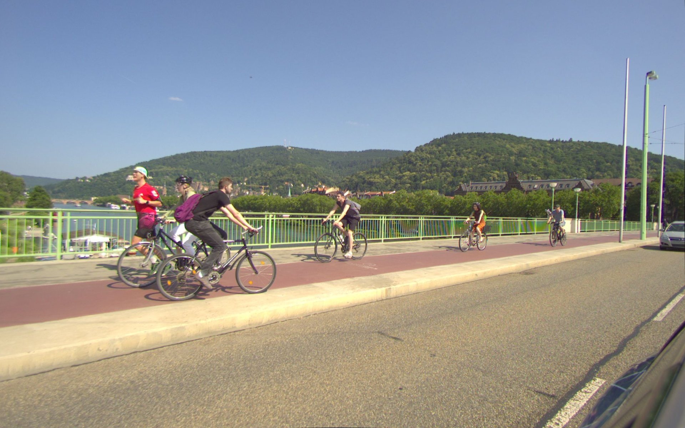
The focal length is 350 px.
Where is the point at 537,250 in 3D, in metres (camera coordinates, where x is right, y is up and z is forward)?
(7.21, -1.42, 12.77)

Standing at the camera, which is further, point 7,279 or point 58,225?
point 58,225

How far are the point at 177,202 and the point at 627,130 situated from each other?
77.6 ft

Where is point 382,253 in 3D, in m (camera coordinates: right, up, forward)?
(1.34, -1.24, 10.51)

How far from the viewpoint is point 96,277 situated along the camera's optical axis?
5.99m

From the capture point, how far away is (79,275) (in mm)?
6199

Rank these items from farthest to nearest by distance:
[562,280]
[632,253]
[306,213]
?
[632,253] → [306,213] → [562,280]

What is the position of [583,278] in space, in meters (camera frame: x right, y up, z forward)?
(5.98, -1.61, 8.61)

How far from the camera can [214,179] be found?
506cm

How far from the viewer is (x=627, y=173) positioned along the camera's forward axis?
19504 millimetres

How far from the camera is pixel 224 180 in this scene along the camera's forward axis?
5.20 meters

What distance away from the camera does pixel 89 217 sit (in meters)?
7.75

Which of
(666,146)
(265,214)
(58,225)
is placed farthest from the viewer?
(666,146)

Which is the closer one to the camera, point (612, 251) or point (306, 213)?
point (306, 213)

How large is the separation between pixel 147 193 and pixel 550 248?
14136 mm

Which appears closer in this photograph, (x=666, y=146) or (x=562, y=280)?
(x=562, y=280)

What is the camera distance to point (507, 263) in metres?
9.62

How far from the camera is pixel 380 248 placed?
1174 cm

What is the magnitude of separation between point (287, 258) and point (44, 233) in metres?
5.06

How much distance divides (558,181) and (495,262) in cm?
1932

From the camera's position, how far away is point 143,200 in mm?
6054

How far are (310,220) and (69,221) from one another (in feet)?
20.6

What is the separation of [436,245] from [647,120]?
20838 millimetres
